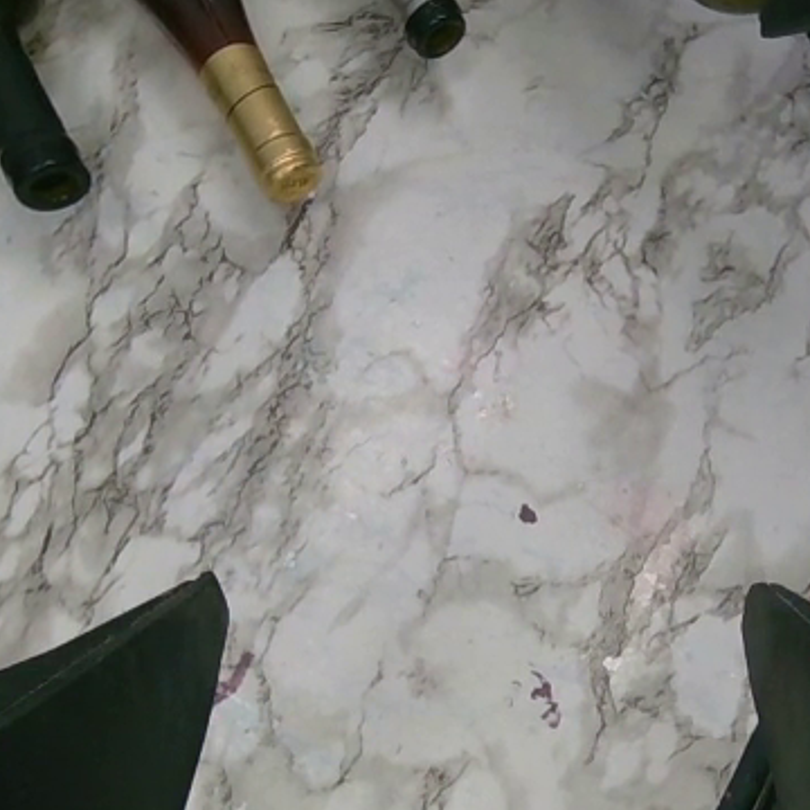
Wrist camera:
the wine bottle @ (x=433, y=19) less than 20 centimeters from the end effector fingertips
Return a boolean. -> false
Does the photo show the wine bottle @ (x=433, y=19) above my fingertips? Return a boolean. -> true
